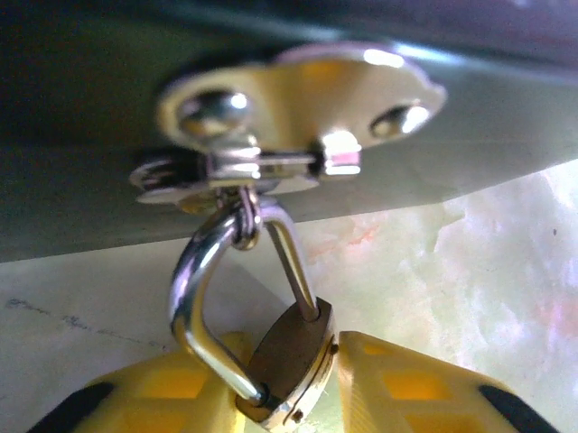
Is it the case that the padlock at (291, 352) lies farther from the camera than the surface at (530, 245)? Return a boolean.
false
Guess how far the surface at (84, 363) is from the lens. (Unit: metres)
Estimated at 0.080 metres.
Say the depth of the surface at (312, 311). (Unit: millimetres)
About 85 millimetres.
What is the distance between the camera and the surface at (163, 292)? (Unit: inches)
I'd estimate 3.6 inches.
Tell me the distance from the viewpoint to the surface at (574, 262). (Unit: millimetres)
Looks like 182 millimetres.
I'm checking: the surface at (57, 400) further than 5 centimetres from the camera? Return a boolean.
true
